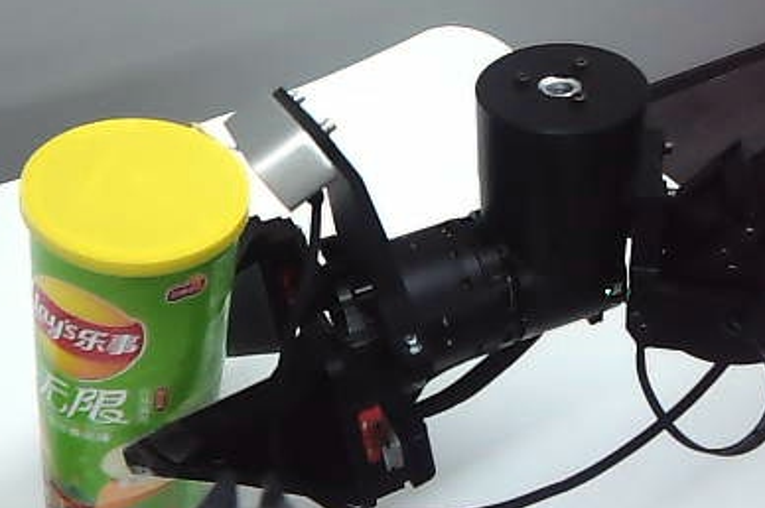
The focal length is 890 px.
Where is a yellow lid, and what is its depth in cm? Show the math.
Pixel: (129, 197)
Edge pixels: (20, 196), (247, 196)
Size in the image = 247 - 20 = 227 px
Real size ≈ 6.9 cm
Distance = focal length * real size / size in the image = 890 * 6.9 / 227 = 27.1 cm
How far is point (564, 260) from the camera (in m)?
0.33
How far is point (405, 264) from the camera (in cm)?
31.5
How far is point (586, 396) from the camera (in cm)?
50.8
